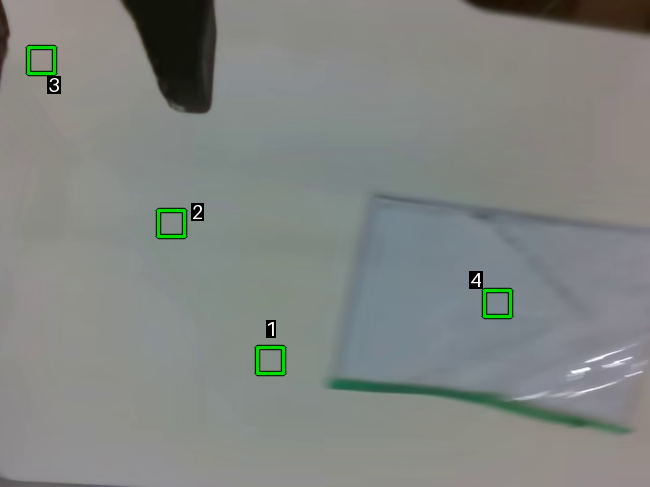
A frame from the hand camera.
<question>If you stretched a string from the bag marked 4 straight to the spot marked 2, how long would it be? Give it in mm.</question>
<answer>Approximately 317 millimetres.</answer>
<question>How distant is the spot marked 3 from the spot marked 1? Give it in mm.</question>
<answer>Approximately 337 millimetres.</answer>
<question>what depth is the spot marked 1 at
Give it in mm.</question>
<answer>Approximately 621 millimetres.</answer>
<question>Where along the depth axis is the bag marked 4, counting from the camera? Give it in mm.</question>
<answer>Approximately 605 millimetres.</answer>
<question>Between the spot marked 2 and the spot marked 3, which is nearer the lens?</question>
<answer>The spot marked 3.</answer>
